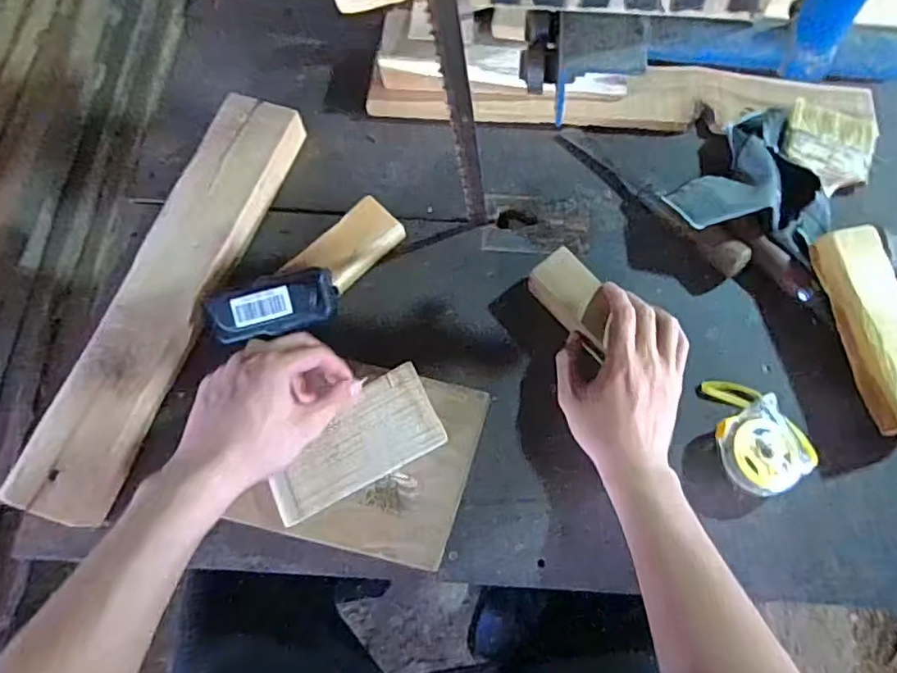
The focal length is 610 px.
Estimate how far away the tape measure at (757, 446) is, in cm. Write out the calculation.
Edge pixels: (704, 381), (791, 490)
Physical span ≈ 11.7 cm
Span in pixels = √((791 − 704)² + (490 − 381)²) = 139 px
Distance from the camera = focal length × physical span ÷ span in pixels = 610 × 11.7 ÷ 139 = 51.3 cm
